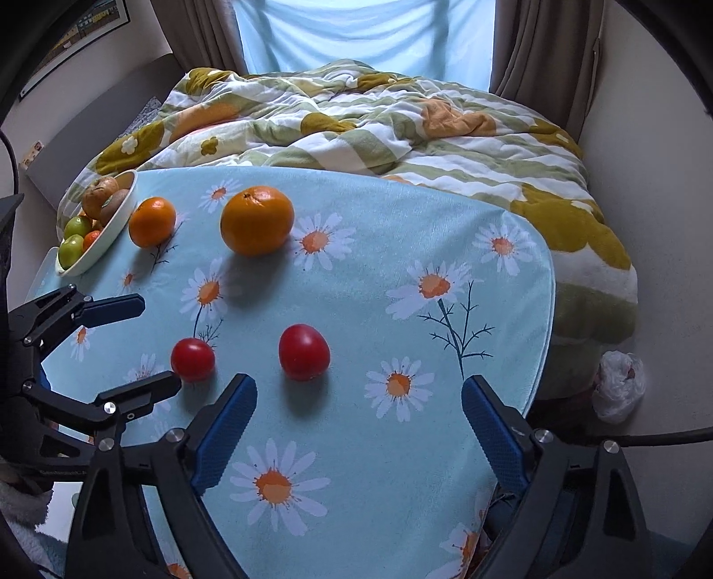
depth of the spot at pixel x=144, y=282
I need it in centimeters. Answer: around 21.5 centimeters
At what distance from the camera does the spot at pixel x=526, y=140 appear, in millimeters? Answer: around 554 millimeters
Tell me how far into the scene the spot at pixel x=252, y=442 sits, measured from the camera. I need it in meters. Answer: around 0.147 meters
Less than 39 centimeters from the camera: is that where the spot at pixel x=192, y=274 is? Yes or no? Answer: yes
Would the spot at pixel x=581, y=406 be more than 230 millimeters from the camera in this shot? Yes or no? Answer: yes
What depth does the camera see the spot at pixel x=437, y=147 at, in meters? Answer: around 0.577 meters
